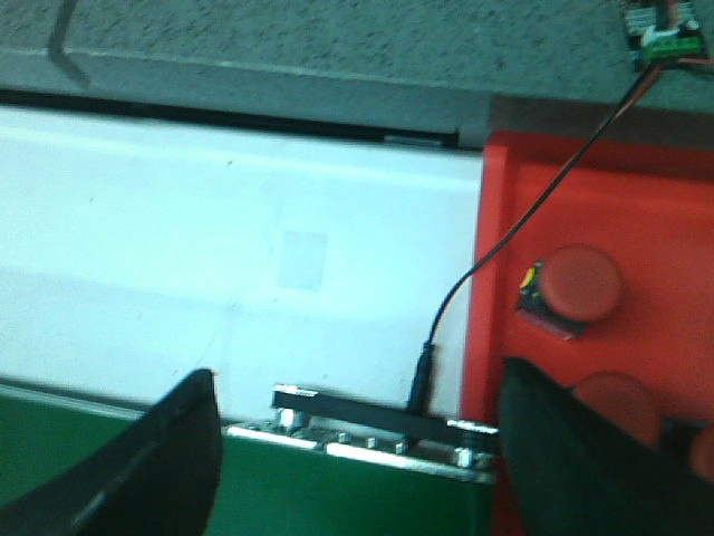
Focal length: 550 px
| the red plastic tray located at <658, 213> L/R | right |
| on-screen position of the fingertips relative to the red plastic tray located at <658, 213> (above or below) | below |
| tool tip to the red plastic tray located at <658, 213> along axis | 23 cm |
